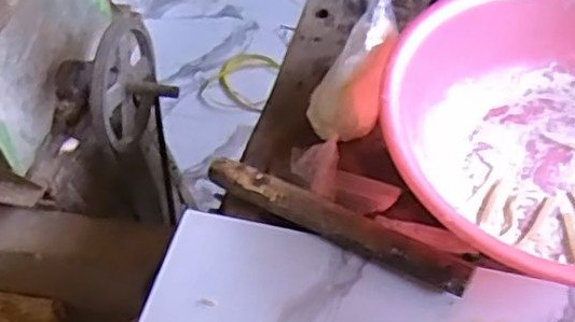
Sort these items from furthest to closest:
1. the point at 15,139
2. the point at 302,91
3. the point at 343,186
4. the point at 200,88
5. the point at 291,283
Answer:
the point at 200,88 → the point at 15,139 → the point at 302,91 → the point at 343,186 → the point at 291,283

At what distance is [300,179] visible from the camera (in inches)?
30.25

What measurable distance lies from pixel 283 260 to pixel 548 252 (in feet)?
0.932

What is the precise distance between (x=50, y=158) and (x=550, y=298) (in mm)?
741

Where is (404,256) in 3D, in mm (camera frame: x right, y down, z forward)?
(116, 96, 678)

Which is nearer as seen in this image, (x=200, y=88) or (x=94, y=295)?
(x=94, y=295)

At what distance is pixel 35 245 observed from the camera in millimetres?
996

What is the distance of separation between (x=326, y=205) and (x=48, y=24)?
54.4 cm

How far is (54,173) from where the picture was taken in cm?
104.1

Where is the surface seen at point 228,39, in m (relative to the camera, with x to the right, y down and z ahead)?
(-0.182, -0.382, 2.203)

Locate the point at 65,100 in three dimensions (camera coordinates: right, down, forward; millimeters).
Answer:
(-327, -90, 1069)

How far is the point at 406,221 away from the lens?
740mm

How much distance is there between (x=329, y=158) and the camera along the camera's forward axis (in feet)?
2.590

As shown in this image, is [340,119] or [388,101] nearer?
[388,101]

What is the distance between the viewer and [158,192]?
134.9 centimetres

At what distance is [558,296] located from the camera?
66.8 centimetres

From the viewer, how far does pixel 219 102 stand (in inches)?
79.34

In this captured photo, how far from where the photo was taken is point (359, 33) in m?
0.834

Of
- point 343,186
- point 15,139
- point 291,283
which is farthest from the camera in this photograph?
point 15,139

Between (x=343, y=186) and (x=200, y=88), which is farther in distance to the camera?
(x=200, y=88)

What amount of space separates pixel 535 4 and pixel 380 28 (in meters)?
0.202

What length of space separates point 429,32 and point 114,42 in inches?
19.44

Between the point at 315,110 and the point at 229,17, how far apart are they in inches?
59.71
